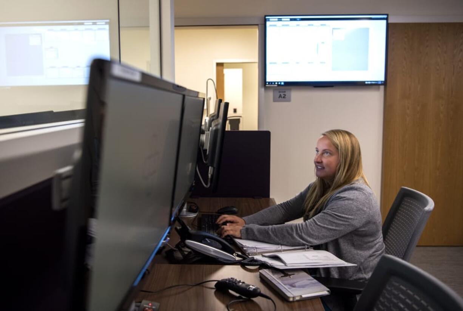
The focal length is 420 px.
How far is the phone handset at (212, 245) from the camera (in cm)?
152.8
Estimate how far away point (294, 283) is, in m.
1.245
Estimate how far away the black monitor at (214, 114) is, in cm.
216.4
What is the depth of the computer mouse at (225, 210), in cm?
218.2
